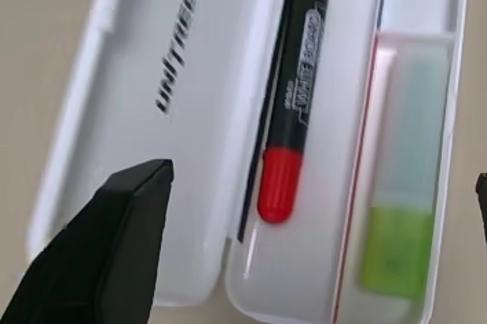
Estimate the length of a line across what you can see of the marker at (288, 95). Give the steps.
Physical span ~ 1.7 cm
Edges: (275, 93), (311, 99)
Apparent span = sqrt((311 - 275)**2 + (99 - 93)**2) = 36 px
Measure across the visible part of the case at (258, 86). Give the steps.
Physical span ~ 15.1 cm
Edges: (83, 39), (450, 139)
Apparent span = sqrt((450 - 83)**2 + (139 - 39)**2) = 380 px
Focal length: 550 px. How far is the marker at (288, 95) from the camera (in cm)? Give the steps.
Depth = focal length * physical span / apparent span = 550 * 1.7 / 36 = 26.0 cm
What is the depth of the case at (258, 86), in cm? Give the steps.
Depth = focal length * physical span / apparent span = 550 * 15.1 / 380 = 21.9 cm
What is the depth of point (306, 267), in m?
0.232
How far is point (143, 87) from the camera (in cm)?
20.4
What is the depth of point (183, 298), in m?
0.219
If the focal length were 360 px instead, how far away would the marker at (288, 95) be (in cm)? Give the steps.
Depth = focal length * physical span / apparent span = 360 * 1.7 / 36 = 17.0 cm
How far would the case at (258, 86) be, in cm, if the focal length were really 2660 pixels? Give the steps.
Depth = focal length * physical span / apparent span = 2660 * 15.1 / 380 = 105.7 cm
